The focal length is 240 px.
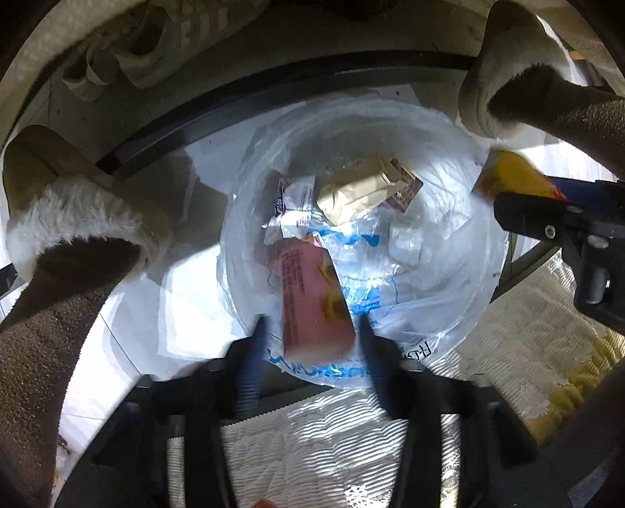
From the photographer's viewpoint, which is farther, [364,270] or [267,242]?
[364,270]

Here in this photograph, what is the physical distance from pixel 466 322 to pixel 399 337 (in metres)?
0.077

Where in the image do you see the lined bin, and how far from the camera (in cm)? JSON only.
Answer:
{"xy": [461, 250], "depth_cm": 22.2}

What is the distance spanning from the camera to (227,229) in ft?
0.448

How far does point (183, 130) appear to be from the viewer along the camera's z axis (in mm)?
178

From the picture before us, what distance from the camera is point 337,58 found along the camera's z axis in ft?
0.529

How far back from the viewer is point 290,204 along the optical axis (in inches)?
9.99

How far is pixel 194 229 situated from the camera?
29.0cm

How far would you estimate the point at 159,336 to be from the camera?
13.09 inches

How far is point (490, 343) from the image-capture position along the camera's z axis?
0.223 meters

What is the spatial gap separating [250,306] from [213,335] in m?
0.216

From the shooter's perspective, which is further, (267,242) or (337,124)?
(267,242)

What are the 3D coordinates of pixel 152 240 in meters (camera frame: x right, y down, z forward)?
(-0.154, -0.020, 0.193)

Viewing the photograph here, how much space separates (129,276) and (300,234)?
0.189 metres

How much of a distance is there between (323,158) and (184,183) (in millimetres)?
182

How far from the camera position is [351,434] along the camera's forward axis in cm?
19.5

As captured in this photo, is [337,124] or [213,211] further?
[213,211]

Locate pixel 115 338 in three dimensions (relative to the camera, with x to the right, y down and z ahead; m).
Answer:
(-0.375, 0.147, 0.324)
